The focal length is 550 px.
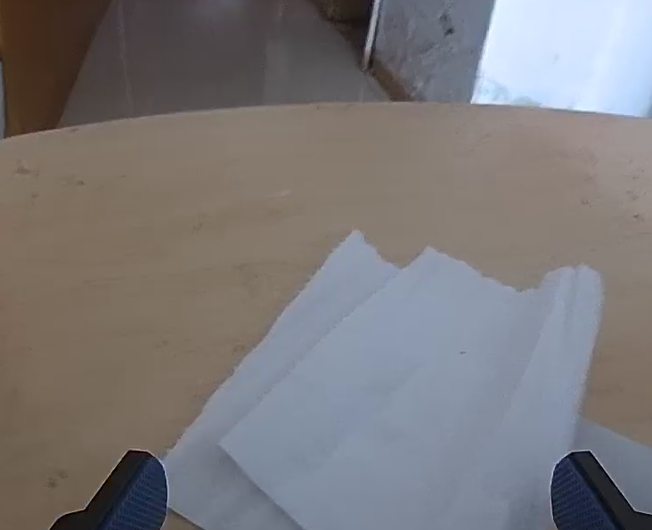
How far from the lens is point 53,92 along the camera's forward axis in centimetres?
169.2

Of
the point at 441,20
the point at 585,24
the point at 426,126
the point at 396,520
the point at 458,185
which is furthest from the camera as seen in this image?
the point at 441,20

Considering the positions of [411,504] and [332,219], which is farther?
[332,219]

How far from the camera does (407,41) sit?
184.3cm

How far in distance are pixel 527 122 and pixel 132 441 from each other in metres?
0.28

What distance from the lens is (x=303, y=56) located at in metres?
2.34

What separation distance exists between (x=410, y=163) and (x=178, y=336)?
0.14 meters

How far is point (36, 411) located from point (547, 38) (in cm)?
159.9

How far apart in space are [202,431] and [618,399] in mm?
133

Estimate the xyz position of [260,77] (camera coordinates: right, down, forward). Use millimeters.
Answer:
(-269, -757, 2119)

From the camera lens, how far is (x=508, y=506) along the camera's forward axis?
12.4 centimetres

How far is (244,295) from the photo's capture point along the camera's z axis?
183 mm

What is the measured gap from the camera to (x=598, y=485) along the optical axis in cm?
8.9

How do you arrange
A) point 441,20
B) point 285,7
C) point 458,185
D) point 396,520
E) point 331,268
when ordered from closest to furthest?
1. point 396,520
2. point 331,268
3. point 458,185
4. point 441,20
5. point 285,7

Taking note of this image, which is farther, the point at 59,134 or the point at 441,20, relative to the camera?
the point at 441,20

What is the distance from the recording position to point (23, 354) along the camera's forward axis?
0.512 ft

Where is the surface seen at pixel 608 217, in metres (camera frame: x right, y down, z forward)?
(0.137, -0.025, 0.241)

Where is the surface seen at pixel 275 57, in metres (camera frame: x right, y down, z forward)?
(-0.229, -0.921, 2.306)

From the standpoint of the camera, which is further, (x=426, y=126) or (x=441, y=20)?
(x=441, y=20)

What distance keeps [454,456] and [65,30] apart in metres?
2.21

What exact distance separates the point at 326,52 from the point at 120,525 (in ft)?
8.27

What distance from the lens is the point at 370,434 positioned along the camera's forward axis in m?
0.14

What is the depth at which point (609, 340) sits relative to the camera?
0.592 feet
